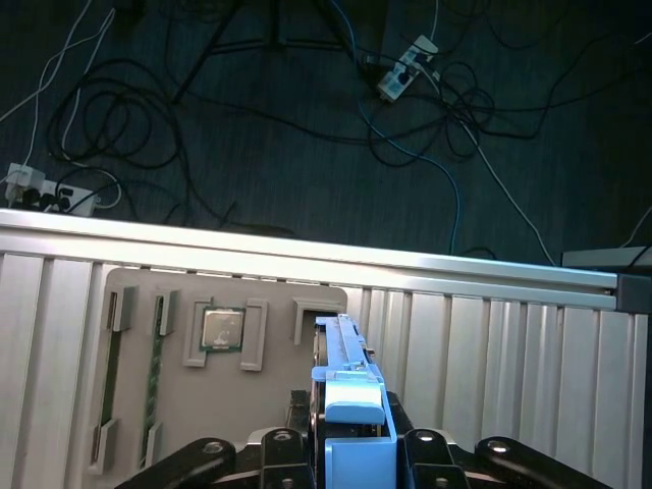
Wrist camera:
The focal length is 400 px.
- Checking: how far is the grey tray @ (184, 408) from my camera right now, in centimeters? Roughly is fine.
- Around 34 cm.
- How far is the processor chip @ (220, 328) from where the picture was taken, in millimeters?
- Around 341 mm.
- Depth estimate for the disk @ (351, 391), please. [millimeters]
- Around 124 mm.
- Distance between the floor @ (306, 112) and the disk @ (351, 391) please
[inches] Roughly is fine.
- Around 47 in.
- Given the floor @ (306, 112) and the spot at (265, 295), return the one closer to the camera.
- The spot at (265, 295).
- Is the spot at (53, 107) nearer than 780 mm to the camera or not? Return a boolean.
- False
